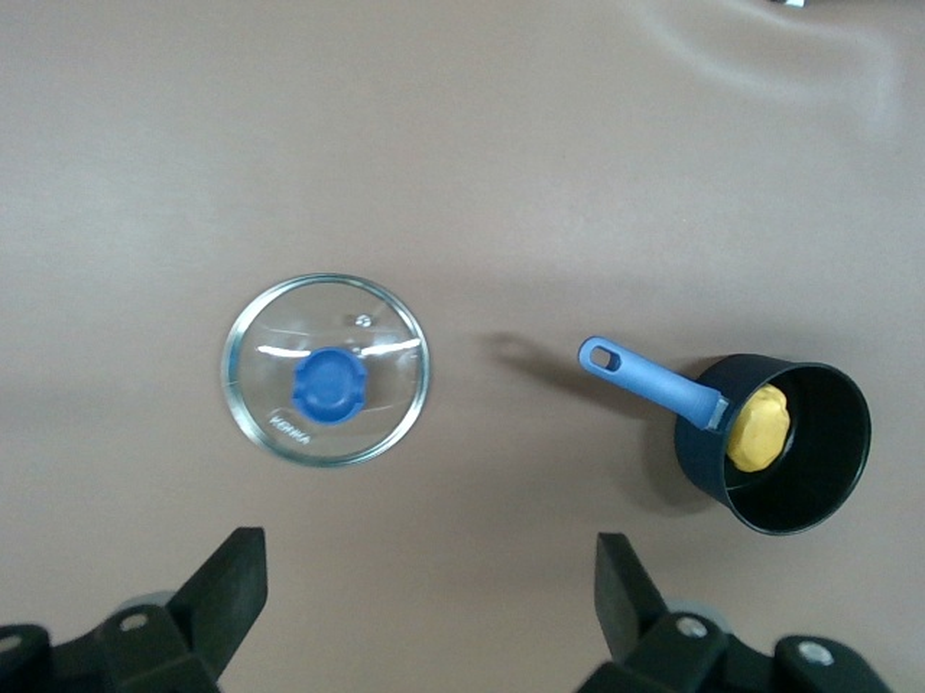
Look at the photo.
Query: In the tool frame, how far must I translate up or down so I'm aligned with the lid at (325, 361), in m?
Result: up by 0.031
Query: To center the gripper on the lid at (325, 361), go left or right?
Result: left
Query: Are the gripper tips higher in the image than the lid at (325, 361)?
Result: no
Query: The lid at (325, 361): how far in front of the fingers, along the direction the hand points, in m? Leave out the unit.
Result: 0.278
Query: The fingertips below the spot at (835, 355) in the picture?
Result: yes
